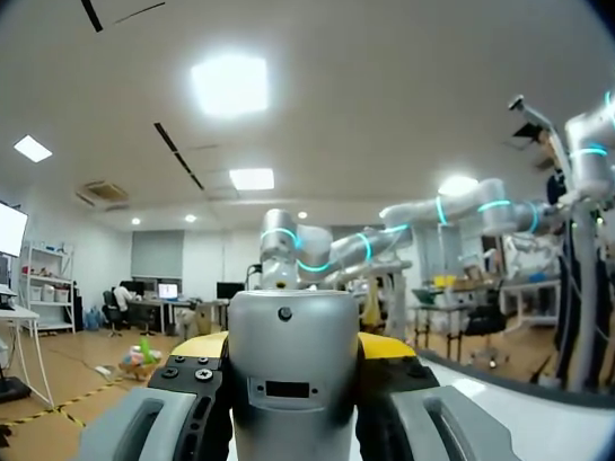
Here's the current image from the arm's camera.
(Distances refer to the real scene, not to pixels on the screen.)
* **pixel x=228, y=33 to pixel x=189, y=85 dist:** 63.3 centimeters
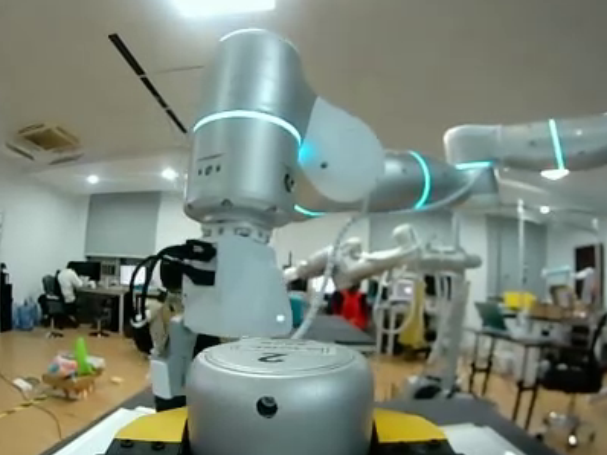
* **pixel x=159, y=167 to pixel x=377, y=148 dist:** 452.9 centimeters
